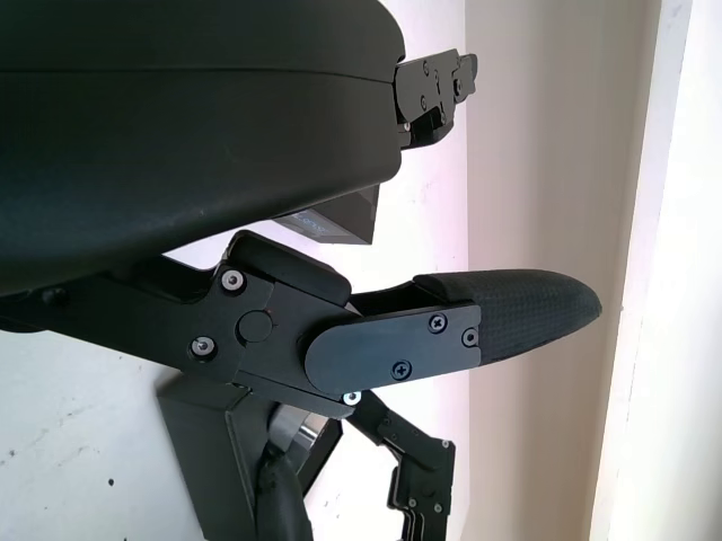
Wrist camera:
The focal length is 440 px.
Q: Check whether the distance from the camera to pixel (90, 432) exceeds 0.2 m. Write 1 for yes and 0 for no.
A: 0
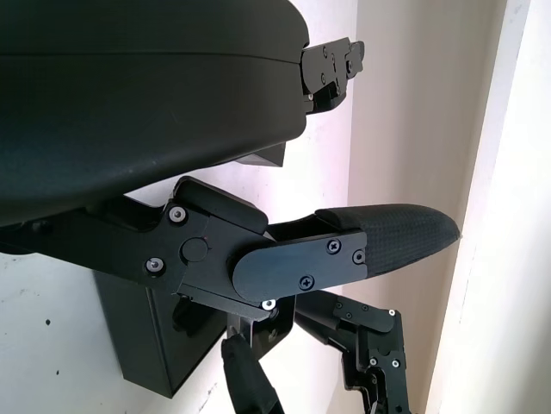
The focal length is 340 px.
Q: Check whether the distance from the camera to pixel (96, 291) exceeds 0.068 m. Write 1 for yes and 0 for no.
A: 1
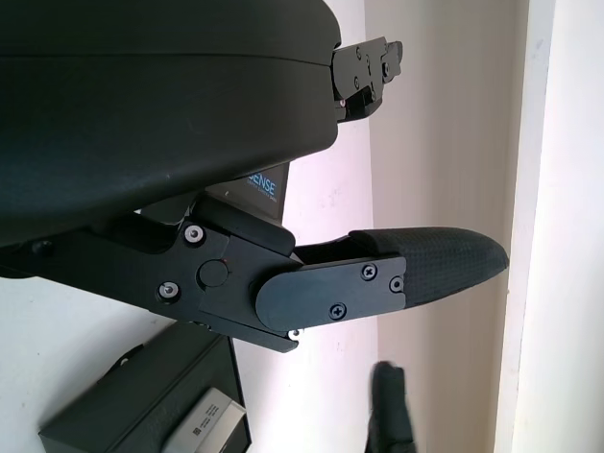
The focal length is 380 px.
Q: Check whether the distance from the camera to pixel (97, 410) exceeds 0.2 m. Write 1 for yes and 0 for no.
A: 0
